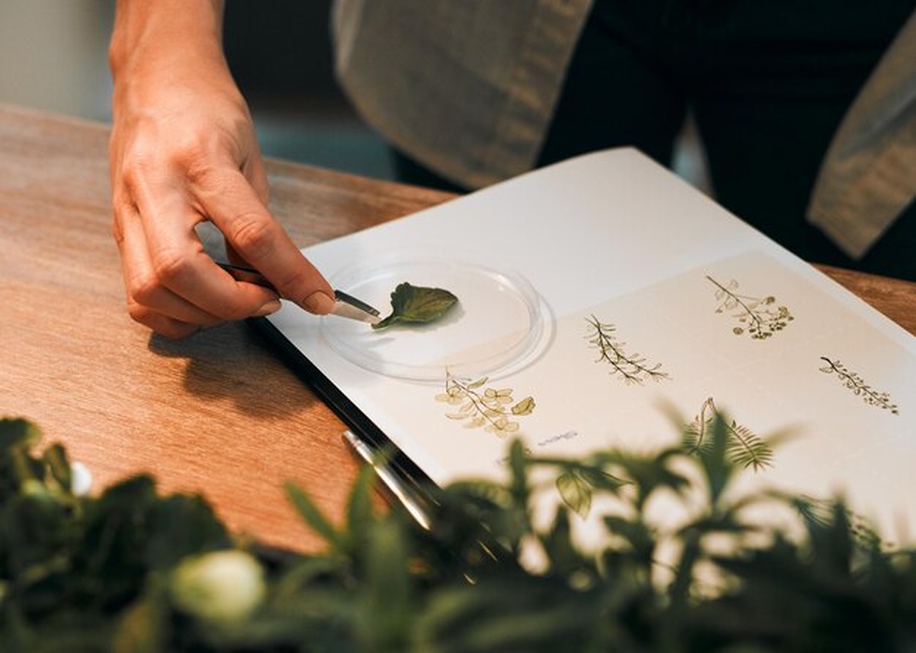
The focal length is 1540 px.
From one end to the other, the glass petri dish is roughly 103 millimetres.
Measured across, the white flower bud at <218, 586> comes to 27 millimetres.
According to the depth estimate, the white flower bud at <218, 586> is 449 millimetres from the camera.
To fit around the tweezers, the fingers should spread 11 millimetres.
